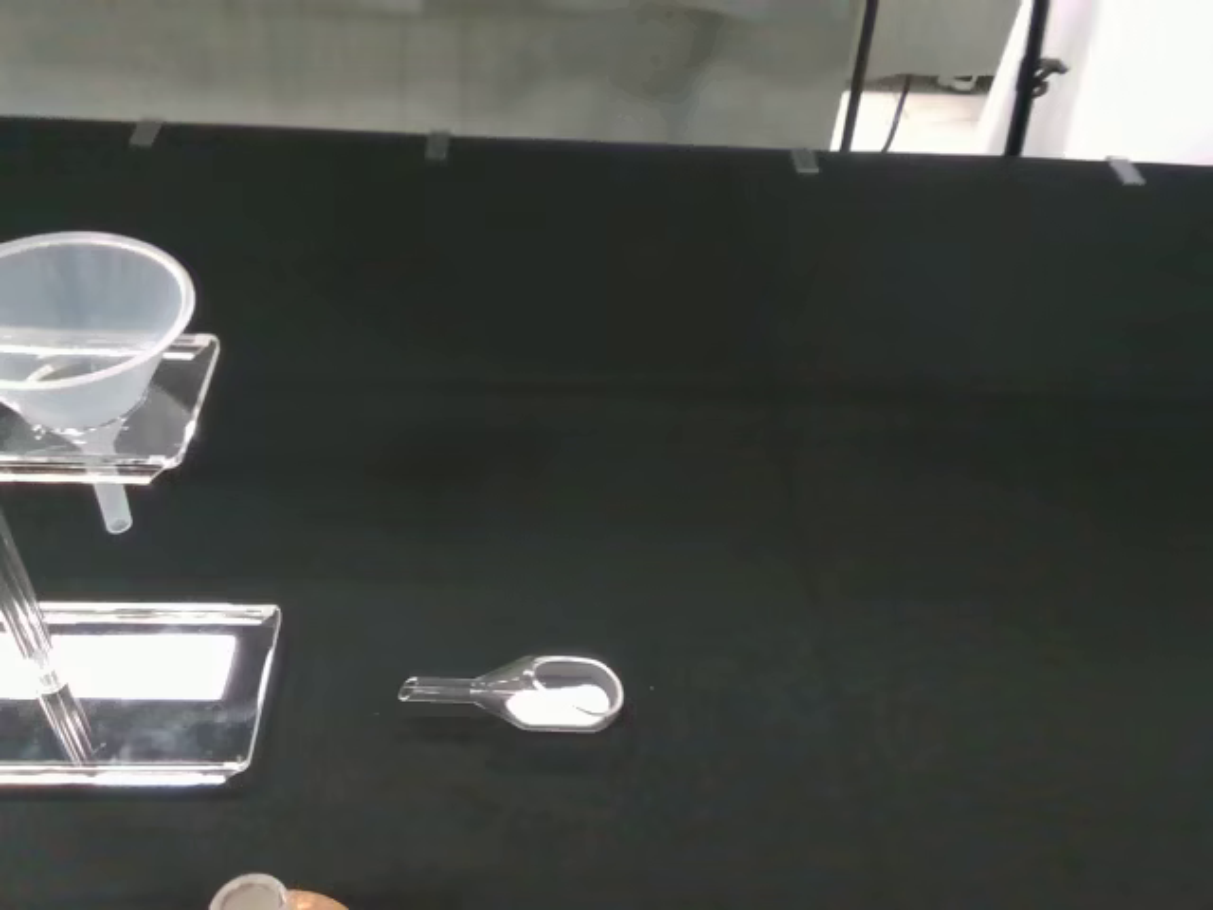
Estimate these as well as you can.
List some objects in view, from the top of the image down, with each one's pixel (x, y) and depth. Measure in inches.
- white plastic funnel: [88, 321]; 17.7 in
- clear acrylic stand: [133, 694]; 21.6 in
- clear glass flask: [577, 694]; 22.1 in

